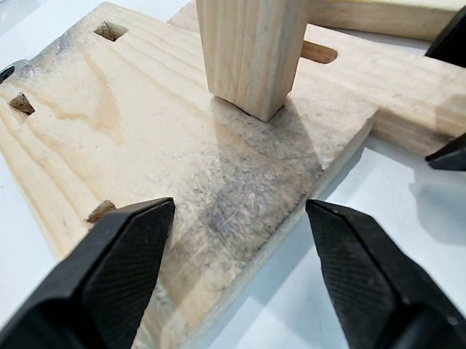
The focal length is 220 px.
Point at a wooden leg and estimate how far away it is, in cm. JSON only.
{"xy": [251, 36], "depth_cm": 8.6}
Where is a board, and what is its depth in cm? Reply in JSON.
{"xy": [111, 118], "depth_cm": 13.3}
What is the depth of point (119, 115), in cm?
13.3
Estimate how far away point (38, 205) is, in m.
0.112
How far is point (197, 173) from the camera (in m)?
0.104
